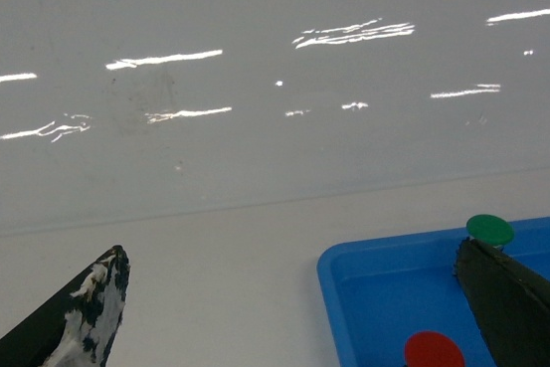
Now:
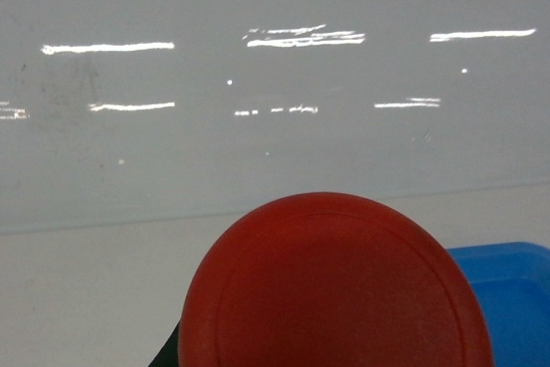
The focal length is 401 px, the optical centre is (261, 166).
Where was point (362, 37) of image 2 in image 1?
[415, 28]
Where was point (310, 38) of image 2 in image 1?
[362, 34]
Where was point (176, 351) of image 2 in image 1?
on the gripper
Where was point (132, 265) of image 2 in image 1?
[210, 248]
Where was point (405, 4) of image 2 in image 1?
out of view
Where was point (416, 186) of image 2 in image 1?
[477, 170]
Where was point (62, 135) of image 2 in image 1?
[146, 137]
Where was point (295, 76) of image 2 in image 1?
[351, 70]
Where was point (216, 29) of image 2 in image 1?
[275, 33]
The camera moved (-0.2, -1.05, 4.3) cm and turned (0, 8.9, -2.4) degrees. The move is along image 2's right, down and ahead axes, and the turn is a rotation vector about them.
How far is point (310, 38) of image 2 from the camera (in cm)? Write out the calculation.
Same point in image 1: (362, 34)
Lens distortion: small
Without the rotation = (362, 34) rotated by (0, -8.9, 2.4) degrees = (303, 41)
Parallax in x = 303 − 310 = -7 px, too small to triangulate
Depth ≈ 48.0 cm
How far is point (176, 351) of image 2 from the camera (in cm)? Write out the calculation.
Same point in image 1: it moves with the camera, so can't triangulate
Depth ≈ 6.4 cm
